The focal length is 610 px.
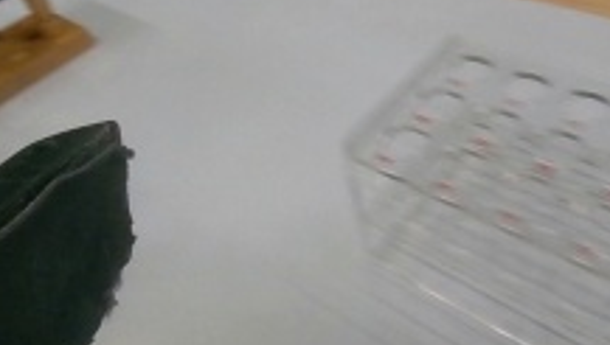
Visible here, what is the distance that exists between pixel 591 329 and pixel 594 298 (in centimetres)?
1.2

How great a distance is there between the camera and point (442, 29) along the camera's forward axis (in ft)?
1.245

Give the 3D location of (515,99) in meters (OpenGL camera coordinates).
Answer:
(0.080, 0.028, -0.225)

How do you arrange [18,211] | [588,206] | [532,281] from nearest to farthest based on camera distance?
[18,211] → [588,206] → [532,281]

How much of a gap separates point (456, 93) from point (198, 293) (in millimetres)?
144

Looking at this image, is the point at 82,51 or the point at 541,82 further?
the point at 82,51

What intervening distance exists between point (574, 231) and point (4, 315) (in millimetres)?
162

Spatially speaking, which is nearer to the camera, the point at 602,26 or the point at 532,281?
the point at 532,281

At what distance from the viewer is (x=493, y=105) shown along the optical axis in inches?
8.83

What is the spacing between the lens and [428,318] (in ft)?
0.818

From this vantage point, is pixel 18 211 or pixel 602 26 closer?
pixel 18 211

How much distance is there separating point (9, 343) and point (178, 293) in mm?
222

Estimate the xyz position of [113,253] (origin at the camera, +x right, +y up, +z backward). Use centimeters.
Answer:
(-2.6, -1.1, -8.7)

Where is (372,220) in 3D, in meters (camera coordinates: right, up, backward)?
(0.032, -0.022, -0.288)

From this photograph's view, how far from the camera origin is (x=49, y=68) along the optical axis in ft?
1.428

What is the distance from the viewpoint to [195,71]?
404 millimetres

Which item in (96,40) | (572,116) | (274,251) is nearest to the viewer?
(572,116)

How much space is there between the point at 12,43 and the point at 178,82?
0.459ft

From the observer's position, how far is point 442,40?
372 mm

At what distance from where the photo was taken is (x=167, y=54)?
1.395ft

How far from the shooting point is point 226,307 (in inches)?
10.82

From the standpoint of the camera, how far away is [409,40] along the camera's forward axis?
379mm

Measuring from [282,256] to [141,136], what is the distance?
0.437 feet
